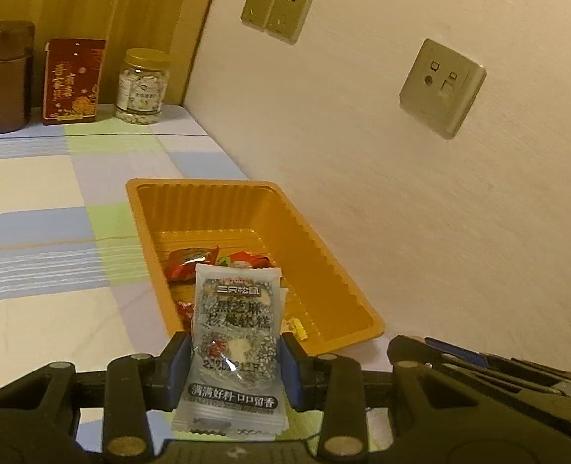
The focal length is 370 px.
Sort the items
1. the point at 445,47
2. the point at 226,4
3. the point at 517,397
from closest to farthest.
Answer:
the point at 517,397, the point at 445,47, the point at 226,4

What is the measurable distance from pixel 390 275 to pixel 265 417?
13.63 inches

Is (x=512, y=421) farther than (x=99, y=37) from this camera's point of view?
No

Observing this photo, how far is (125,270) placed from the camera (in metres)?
0.385

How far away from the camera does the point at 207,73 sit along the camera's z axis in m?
0.725

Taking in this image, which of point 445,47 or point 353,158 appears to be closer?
point 445,47

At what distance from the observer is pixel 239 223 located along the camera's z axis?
0.514 metres

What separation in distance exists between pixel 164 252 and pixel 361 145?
0.282 meters

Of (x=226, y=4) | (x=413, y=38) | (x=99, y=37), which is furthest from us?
(x=226, y=4)

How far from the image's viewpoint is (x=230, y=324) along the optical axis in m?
0.149

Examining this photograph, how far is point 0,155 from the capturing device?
0.454 m

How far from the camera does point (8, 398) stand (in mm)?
63

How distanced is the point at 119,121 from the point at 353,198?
1.567 ft

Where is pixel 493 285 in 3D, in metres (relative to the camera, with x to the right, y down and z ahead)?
(0.224, 0.053, 0.349)

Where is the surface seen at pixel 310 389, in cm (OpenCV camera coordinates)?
(0.8, 4.5, 9.9)

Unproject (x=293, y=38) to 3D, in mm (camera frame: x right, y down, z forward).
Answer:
(21, -303, 525)

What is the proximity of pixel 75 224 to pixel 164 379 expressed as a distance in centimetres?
39.0

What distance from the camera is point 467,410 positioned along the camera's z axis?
2.67 inches

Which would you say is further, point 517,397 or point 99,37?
point 99,37

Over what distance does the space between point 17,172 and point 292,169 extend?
422 mm

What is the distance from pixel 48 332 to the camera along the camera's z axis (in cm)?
28.5

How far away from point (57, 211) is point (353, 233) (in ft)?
1.286

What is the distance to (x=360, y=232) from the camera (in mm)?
480
